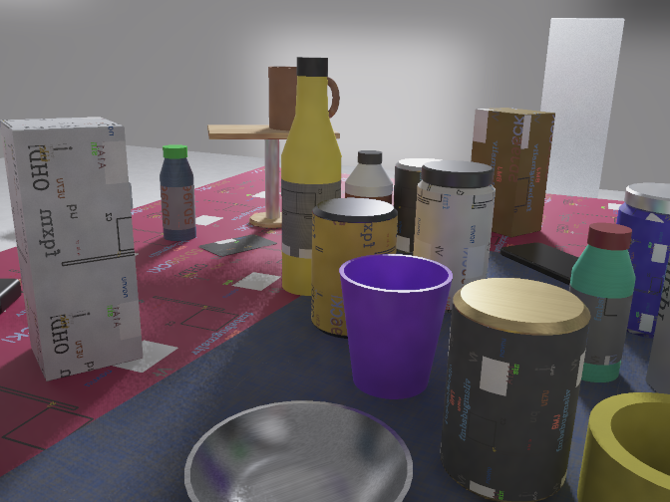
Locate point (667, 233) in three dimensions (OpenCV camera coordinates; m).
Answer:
(0.280, -0.015, 0.521)

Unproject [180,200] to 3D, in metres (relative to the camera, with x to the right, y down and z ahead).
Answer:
(-0.194, -0.064, 0.798)

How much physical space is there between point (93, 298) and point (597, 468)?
358 mm

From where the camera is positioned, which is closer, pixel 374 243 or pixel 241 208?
pixel 374 243

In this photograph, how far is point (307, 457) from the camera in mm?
378

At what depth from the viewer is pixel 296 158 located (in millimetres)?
598

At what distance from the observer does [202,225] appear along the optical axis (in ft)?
2.910

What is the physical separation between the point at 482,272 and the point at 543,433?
0.276 meters

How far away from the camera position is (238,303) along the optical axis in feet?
2.033

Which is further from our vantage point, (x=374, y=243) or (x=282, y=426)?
(x=374, y=243)

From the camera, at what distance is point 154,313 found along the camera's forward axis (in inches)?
23.36

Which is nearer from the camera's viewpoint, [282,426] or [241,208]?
[282,426]

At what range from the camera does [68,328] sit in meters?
0.468

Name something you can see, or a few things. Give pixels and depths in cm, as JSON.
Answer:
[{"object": "bottle", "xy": [177, 194], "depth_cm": 79.5}, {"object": "card", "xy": [237, 245], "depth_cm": 79.8}, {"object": "jar", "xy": [456, 219], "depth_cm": 56.6}]

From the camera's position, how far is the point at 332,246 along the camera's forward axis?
51.9 centimetres

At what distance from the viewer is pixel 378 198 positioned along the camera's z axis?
2.461 ft

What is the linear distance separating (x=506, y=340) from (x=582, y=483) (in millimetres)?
100

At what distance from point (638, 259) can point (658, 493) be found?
294mm
